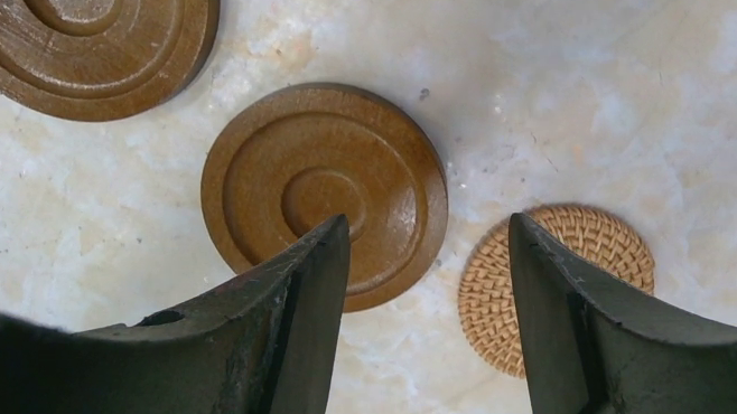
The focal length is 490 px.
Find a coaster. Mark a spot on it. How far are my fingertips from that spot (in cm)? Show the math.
Where the fingertips would meet: pixel (428, 223), depth ≈ 14.9 cm
Coaster: pixel (324, 153), depth ≈ 20.9 cm
Ahead = object depth − fingertip depth = 20.9 − 14.9 = 6.0 cm
Right of the fingertips ≈ -4.7 cm
Down from the fingertips ≈ -2.2 cm
Total distance = √(ahead² + right² + down²) = √(6.0² + (-4.7)² + (-2.2)²) = 7.9 cm
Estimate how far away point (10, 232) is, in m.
0.23
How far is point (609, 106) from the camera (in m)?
0.21
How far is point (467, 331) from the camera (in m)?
0.24
